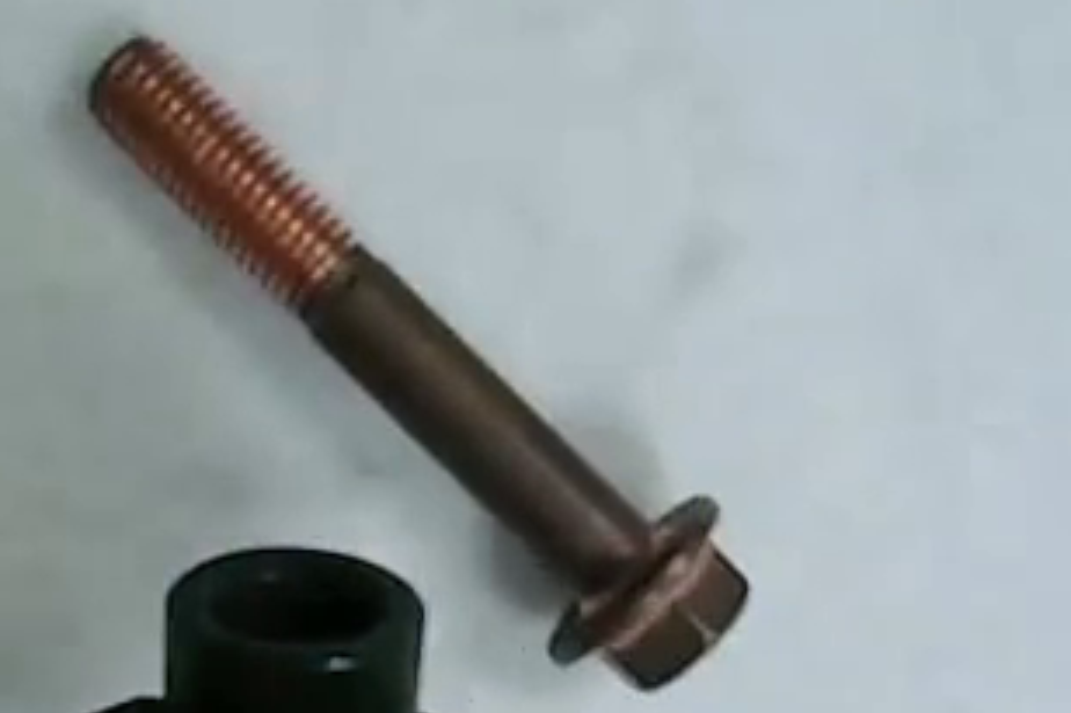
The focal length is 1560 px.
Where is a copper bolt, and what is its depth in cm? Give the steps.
Location: (662, 589)
Edges: (112, 58), (704, 650)
Apparent size = √((704 − 112)² + (650 − 58)²) = 837 px
Actual size ≈ 7.4 cm
Distance from the camera = focal length × actual size ÷ apparent size = 1560 × 7.4 ÷ 837 = 13.8 cm
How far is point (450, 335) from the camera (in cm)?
14.0
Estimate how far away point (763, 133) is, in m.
0.149
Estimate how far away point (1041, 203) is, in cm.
15.1
